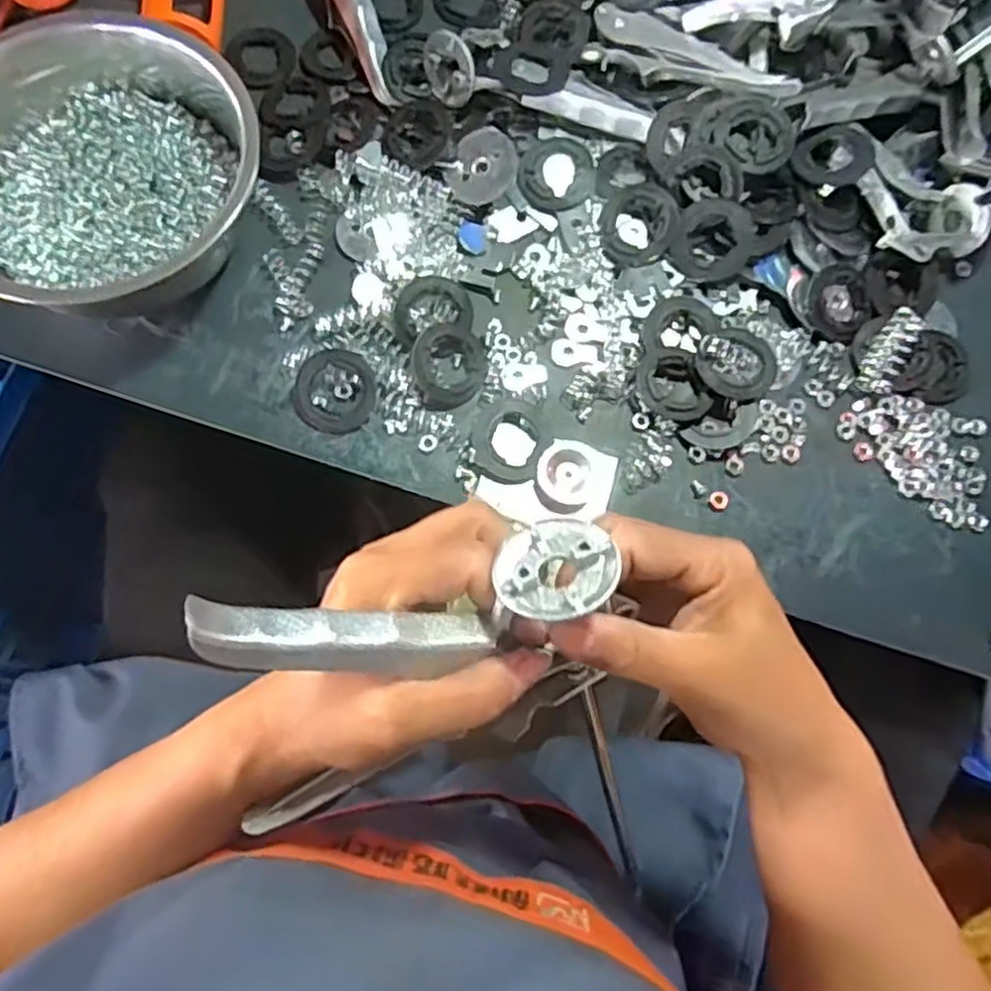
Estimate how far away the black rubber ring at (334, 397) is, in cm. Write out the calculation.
Endpoints: (334, 348), (334, 436)
Actual span ≈ 5.1 cm
Apparent span = 436 − 348 = 88 px
Focal length ≈ 740 px
Depth = focal length × actual span ÷ apparent span = 740 × 5.1 ÷ 88 = 42.9 cm
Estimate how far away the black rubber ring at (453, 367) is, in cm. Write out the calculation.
Endpoints: (445, 323), (445, 411)
Actual span ≈ 5.3 cm
Apparent span = 411 − 323 = 88 px
Depth = focal length × actual span ÷ apparent span = 740 × 5.3 ÷ 88 = 44.6 cm
